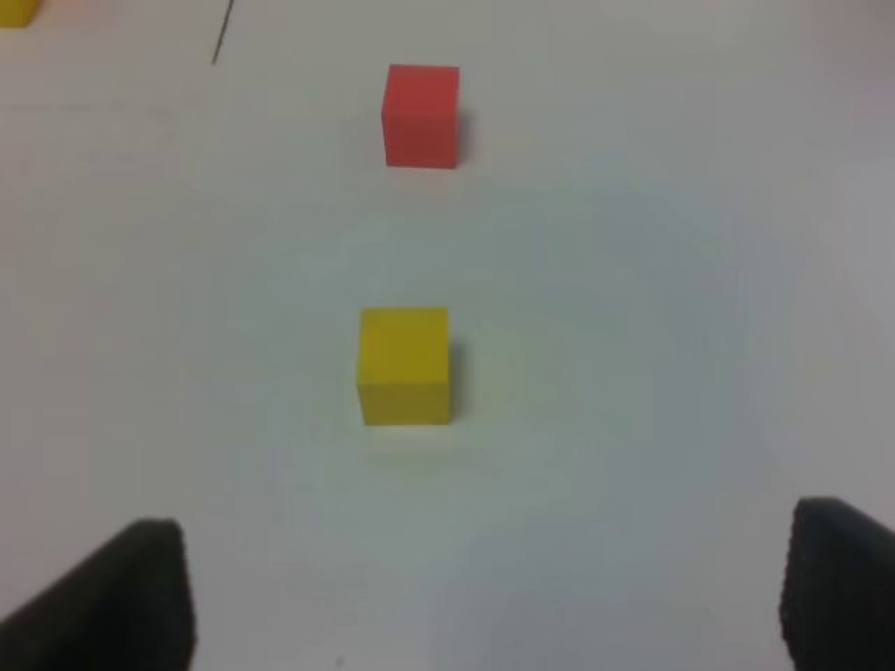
**What depth would a depth sensor at the camera report for the yellow cube seen at (x=404, y=365)? Round it. Don't use digits.**
fourteen inches

**left or right to line up w/ the yellow cube seen at (x=404, y=365)?**
left

**The red cube seen at (x=421, y=115): how do the jaws need to move on all three axes to get there? Round it. Don't use digits.**
left zero inches / up zero inches / forward fourteen inches

